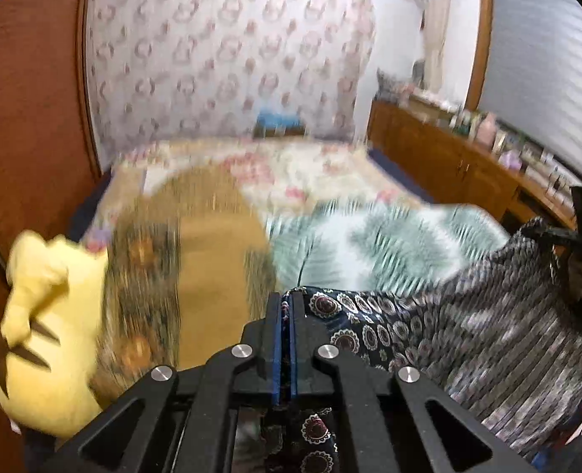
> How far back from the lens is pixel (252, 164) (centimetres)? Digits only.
113.3
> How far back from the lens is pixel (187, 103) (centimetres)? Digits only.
164.6
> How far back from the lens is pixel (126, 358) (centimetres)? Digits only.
16.4
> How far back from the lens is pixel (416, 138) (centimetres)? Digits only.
165.4
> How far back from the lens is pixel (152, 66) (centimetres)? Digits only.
137.5
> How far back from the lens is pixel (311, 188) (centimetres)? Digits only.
101.8
